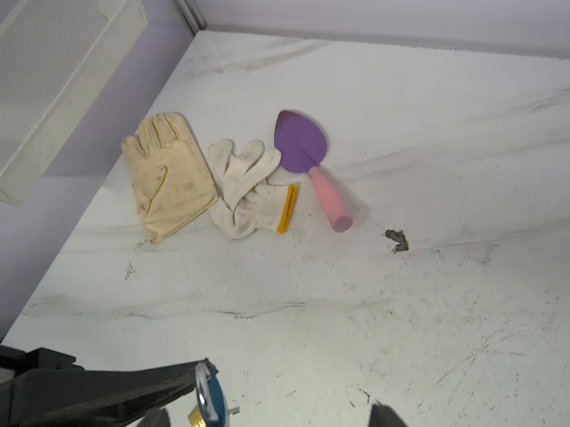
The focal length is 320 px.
Prompt: Looking at this image, is the purple trowel @ (300, 142) to the left of the gripper? Answer yes or no.
Response: no

Prompt: Moving forward 24 cm, would the gripper's fingertips stop short of the purple trowel @ (300, 142)? Answer yes or no.
Response: yes

